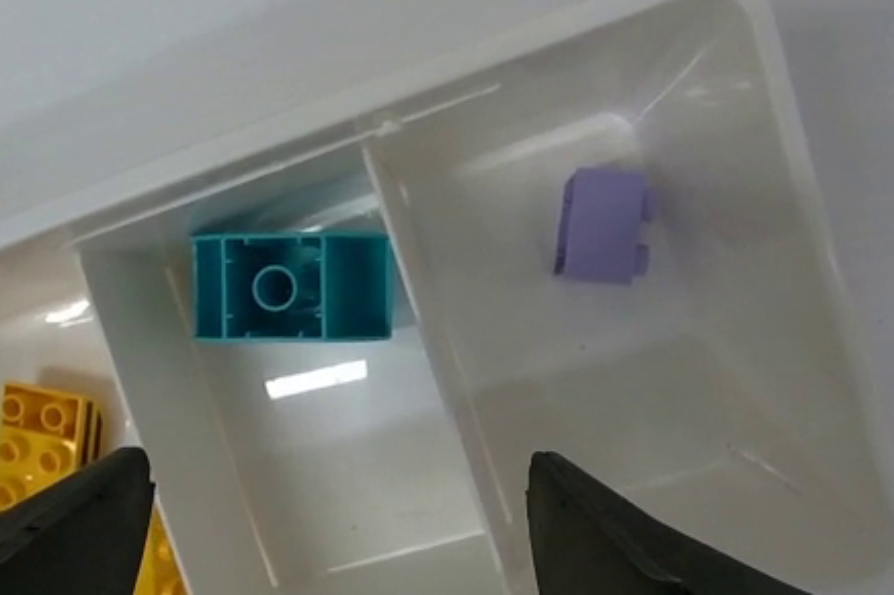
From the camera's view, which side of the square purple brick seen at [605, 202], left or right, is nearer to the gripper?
left
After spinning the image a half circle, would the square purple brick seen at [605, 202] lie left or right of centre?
left
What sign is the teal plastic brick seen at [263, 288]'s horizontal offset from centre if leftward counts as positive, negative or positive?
positive
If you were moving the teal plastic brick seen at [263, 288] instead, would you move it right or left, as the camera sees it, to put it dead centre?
right
